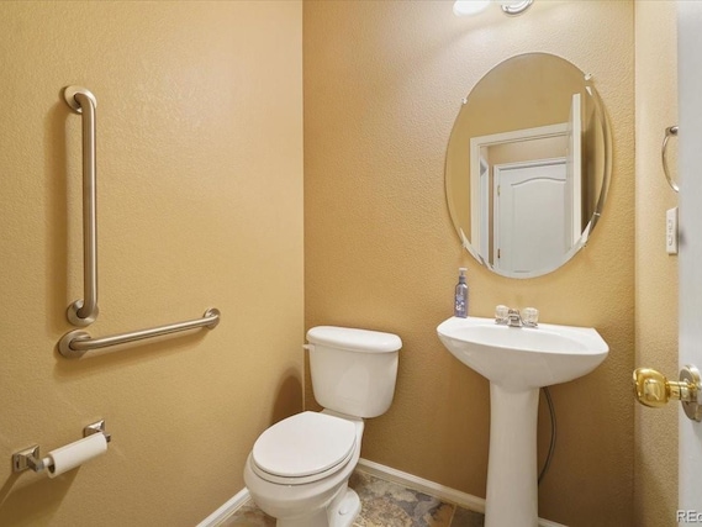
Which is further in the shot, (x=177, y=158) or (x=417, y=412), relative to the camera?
(x=417, y=412)

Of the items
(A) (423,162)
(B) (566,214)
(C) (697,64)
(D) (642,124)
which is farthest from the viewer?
(A) (423,162)

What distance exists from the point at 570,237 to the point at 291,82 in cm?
154

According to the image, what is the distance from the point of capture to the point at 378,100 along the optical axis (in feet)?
5.39

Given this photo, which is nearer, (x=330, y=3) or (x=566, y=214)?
(x=566, y=214)

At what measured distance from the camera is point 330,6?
1765mm

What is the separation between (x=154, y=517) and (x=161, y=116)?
1409 millimetres

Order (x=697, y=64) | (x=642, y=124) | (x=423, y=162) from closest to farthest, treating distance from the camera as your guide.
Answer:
(x=697, y=64), (x=642, y=124), (x=423, y=162)

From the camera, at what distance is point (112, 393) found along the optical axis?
1.08 m

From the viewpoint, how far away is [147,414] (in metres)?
1.17

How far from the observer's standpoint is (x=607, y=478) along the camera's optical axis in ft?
3.99

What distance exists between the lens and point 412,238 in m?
1.57

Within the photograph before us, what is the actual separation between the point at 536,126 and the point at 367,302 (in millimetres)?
1082

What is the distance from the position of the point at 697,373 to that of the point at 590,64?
127cm

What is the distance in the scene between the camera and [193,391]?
131cm

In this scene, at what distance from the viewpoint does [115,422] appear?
109cm

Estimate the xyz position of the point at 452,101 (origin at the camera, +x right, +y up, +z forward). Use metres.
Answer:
(0.46, 0.73, 1.47)

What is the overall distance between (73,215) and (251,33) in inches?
43.7

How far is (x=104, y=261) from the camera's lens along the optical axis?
105cm

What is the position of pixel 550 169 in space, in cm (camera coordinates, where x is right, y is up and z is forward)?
(81, 38, 131)

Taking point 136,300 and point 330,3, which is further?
point 330,3

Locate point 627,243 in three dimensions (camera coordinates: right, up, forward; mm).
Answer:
(1014, 73, 1174)

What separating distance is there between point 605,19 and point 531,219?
759 millimetres
